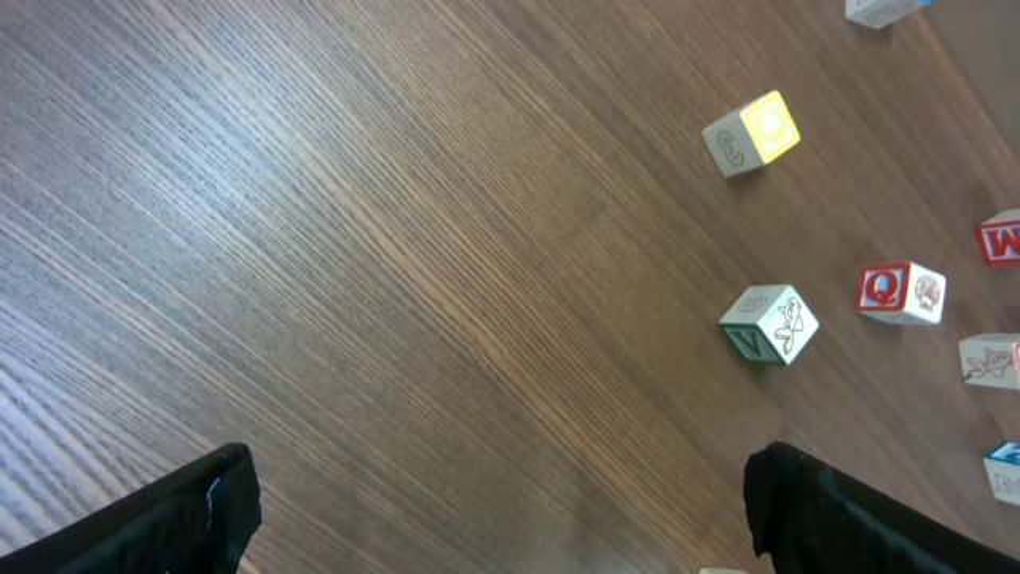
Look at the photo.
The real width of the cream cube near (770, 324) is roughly 1.7 in.
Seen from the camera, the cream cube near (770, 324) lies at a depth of 10.1 in.
